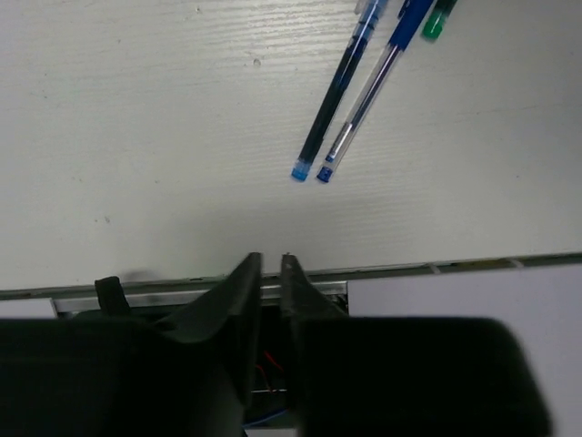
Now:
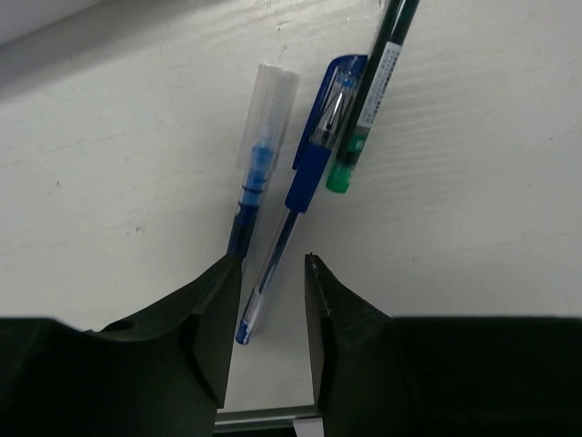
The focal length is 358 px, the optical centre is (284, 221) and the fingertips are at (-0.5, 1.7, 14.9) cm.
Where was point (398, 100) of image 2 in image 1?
out of view
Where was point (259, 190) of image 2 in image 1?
[372, 26]
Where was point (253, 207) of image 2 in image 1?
[365, 40]
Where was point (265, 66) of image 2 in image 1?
out of view
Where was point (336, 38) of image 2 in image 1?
out of view
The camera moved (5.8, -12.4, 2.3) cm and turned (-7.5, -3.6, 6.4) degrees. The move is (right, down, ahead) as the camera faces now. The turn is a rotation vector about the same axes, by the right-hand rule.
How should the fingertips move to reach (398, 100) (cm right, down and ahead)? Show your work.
In image 1: out of view, so can't triangulate
Estimated depth ≈ 13.8 cm
Right of the camera = (x - centre x) · depth / focal length = (398 - 284) · 13.8 / 358 = 4.4 cm
Down from the camera = (y - centre y) · depth / focal length = (100 - 221) · 13.8 / 358 = -4.7 cm
Offset = (right, down, depth) - fingertips = (4.4, -4.7, 13.8) - (-0.5, 1.7, 14.9) = (4.9, -6.4, -1.1) cm
If I closed now, would that point be between the fingertips? no
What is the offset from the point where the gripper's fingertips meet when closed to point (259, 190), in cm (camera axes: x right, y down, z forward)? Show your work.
In image 1: (372, 26)
Lens distortion: small
Without the rotation = (372, 26) rotated by (7.5, 3.6, -6.4) degrees = (378, -55)
Disparity in y = -55 - 190 = -245 px
Pixels from centre = -55 - 221 = -276 px
Depth = (focal length · move down - pixels from centre · move ahead) / disparity = (358 · (-12.4) - (-276) · 2.3) / (-245) = (-4439.2 - (-634.8)) / (-245) = -3804.4 / (-245) = 15.5 cm
Right of the camera = (x - centre x) · depth / focal length = (259 - 284) · 15.5 / 358 = -1.1 cm
Down from the camera = (y - centre y) · depth / focal length = (190 - 221) · 15.5 / 358 = -1.3 cm
Offset = (right, down, depth) - fingertips = (-1.1, -1.3, 15.5) - (-0.5, 1.7, 14.9) = (-0.6, -3.0, 0.6) cm
If I closed now, would that point be between the fingertips? no
